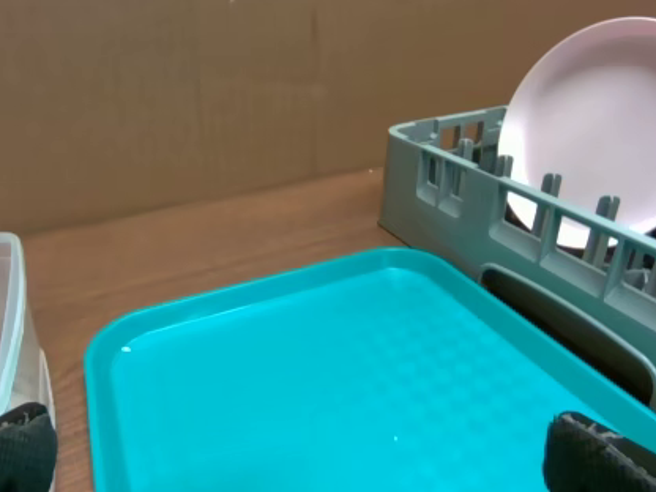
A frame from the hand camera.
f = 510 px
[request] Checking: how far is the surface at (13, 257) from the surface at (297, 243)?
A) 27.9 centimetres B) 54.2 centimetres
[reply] A
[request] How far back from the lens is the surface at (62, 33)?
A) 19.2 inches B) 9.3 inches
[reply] A
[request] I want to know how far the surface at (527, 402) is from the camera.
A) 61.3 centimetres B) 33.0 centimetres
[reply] B
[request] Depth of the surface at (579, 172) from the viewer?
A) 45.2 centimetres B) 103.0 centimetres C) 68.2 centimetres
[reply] A
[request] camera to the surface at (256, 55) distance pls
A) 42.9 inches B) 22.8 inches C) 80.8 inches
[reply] B
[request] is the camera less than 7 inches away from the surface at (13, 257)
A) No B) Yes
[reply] A
